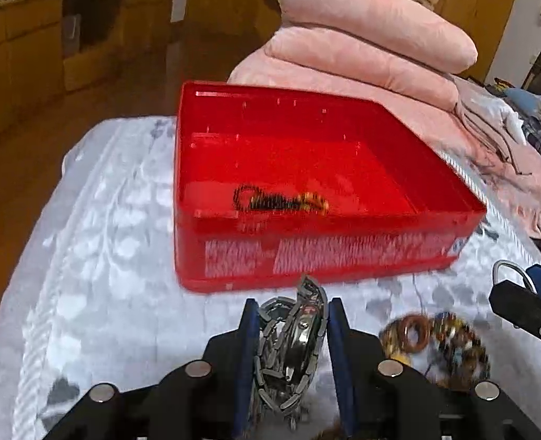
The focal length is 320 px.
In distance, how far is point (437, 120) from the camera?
0.820 meters

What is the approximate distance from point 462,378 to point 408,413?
0.543 ft

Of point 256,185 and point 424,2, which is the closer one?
point 256,185

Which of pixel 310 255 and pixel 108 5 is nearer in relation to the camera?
pixel 310 255

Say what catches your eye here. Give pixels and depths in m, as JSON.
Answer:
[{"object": "steel watch", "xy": [293, 340], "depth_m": 0.114}]

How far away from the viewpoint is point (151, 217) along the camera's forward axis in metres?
0.251

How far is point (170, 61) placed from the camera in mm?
2175

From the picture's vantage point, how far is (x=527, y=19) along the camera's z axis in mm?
1899

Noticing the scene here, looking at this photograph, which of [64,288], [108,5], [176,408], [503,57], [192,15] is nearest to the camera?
[176,408]

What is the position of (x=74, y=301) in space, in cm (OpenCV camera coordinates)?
(-12.9, 5.2, 17.9)

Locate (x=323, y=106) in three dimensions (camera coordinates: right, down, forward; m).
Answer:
(0.063, -0.139, 0.377)

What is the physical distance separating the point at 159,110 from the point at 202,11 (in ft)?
8.501

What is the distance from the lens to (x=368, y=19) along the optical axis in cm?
75.3

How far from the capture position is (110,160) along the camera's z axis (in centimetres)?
29.9

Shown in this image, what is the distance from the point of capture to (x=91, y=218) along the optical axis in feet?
0.770

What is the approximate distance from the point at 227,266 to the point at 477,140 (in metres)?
0.915

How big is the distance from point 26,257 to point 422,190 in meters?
0.375

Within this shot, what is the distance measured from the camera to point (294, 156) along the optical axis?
368 millimetres
